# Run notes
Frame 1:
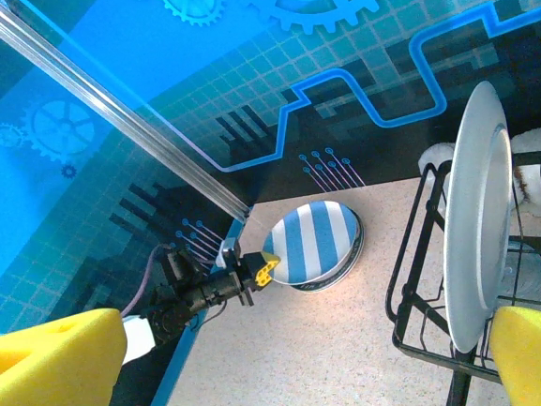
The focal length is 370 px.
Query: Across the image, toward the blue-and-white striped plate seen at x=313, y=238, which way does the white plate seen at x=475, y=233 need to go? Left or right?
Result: left
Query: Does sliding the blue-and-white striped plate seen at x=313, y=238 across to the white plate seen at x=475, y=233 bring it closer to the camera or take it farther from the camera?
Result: closer
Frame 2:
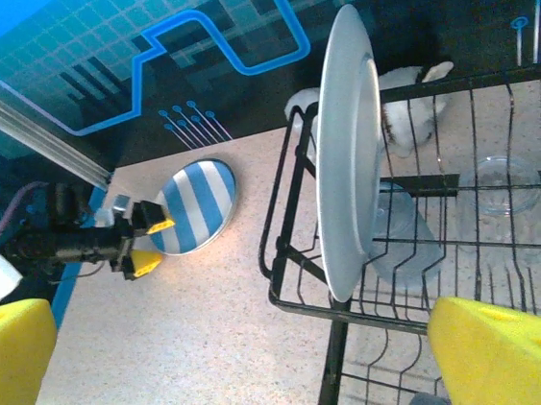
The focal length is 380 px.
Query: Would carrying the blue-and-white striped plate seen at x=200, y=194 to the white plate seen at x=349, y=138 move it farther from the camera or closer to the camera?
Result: closer
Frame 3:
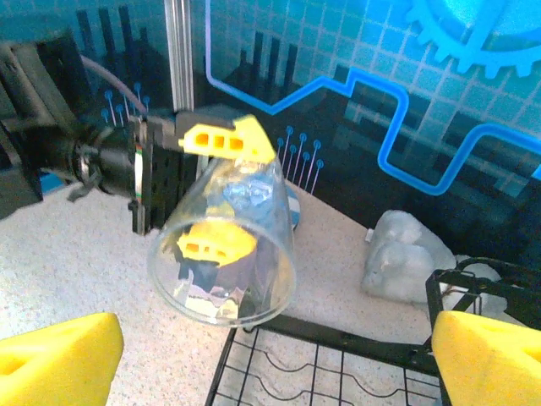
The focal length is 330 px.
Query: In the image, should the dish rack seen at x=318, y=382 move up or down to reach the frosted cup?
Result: up
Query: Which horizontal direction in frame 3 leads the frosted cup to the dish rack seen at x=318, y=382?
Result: right
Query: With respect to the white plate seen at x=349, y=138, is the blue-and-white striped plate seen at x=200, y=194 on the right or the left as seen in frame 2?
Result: left
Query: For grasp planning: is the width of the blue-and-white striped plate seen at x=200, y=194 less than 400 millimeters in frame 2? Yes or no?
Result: yes
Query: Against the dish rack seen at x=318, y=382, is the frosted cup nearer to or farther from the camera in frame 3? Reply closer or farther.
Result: closer
